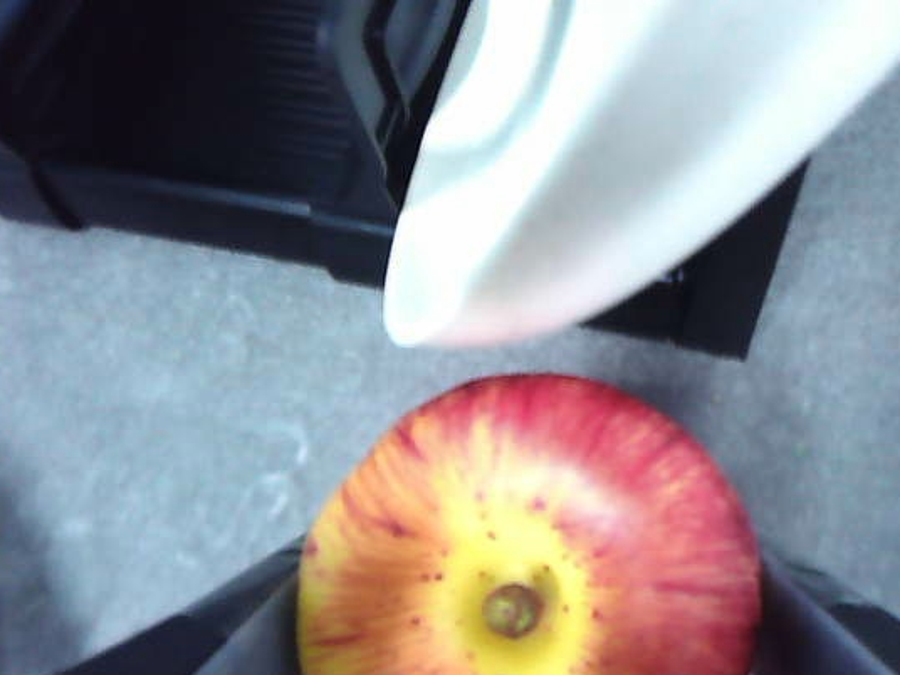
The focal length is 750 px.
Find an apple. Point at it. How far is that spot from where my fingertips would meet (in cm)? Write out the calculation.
Where the fingertips would meet: pixel (534, 546), depth: about 13.4 cm
Apple: pixel (531, 570), depth: about 10.2 cm
Forward = object depth - fingertip depth = 10.2 - 13.4 = -3.2 cm
Right of the fingertips: about 0.0 cm
Down from the fingertips: about -0.3 cm
Total distance = sqrt(forward^2 + right^2 + down^2) = sqrt((-3.2)^2 + 0.0^2 + (-0.3)^2) = 3.2 cm
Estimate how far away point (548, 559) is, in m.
0.102
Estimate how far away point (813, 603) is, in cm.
10.8
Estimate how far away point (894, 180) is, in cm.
18.1
